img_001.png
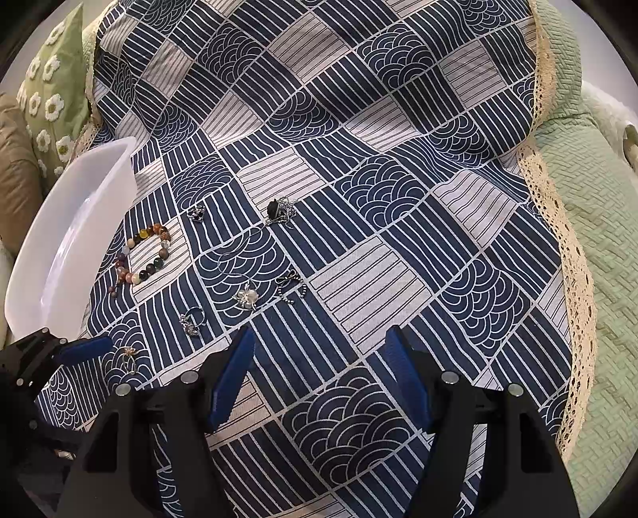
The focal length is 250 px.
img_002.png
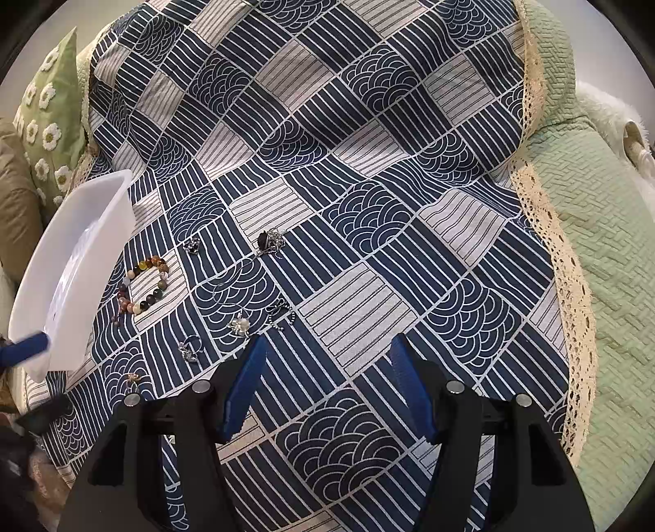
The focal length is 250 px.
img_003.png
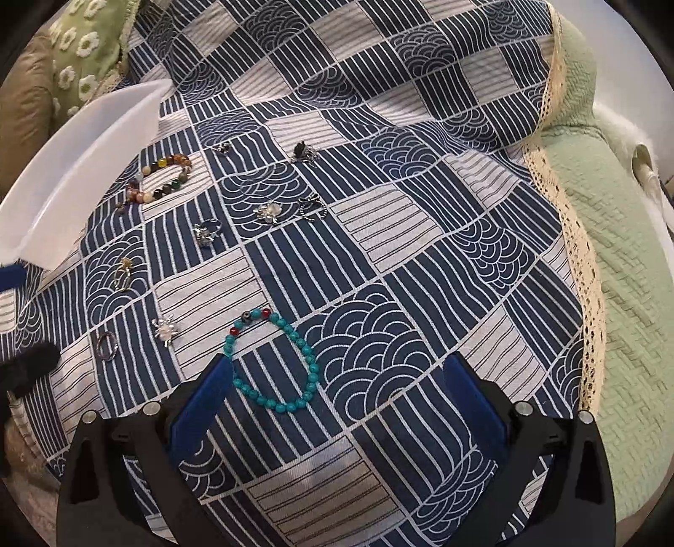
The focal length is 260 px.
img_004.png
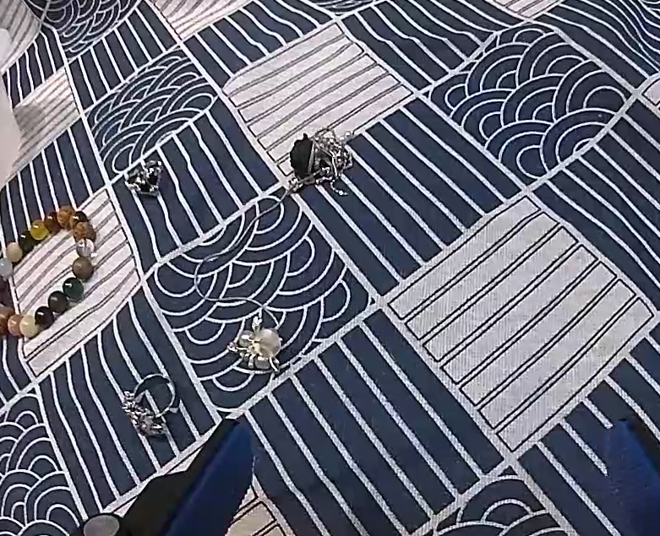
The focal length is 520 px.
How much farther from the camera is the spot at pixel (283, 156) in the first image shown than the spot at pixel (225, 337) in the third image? 10.9 centimeters.
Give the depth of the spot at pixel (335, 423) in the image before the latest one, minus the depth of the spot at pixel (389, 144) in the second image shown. -14.6 centimeters.
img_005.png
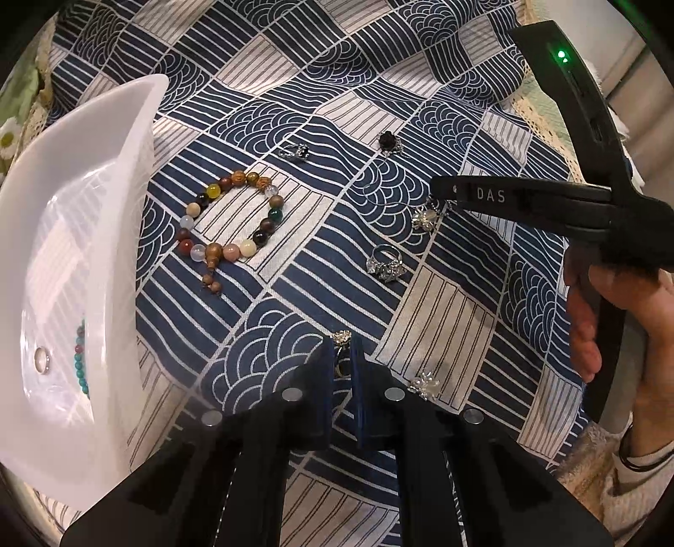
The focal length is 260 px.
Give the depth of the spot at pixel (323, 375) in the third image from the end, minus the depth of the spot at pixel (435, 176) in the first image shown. -7.4 centimeters.
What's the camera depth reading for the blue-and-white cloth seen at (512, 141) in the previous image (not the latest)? About 20.7 centimeters.
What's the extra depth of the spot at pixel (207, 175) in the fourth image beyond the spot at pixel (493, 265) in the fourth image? About 5.1 centimeters.
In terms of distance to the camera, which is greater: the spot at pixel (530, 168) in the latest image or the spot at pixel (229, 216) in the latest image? The spot at pixel (530, 168) in the latest image.
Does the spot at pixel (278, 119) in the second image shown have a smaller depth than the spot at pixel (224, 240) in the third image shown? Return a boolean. False
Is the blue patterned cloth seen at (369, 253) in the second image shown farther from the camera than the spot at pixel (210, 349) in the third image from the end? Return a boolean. True
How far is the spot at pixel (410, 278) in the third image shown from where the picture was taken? About 18.1 centimeters.
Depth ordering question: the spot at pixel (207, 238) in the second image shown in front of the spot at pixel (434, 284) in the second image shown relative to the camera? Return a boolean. False
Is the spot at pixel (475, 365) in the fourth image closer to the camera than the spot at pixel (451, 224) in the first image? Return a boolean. True
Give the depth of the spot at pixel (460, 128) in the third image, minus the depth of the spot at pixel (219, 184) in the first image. 3.8 centimeters.
